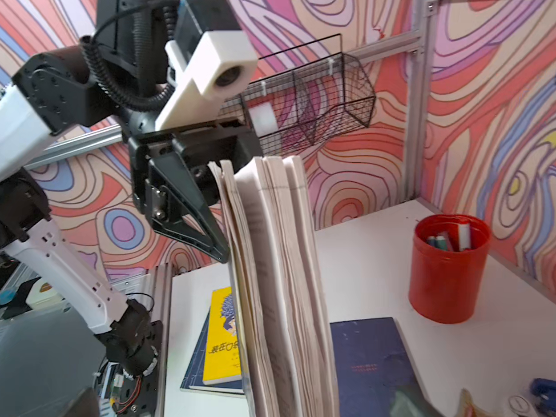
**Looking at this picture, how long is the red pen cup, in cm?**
18.2

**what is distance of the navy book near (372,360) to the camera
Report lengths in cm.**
51.0

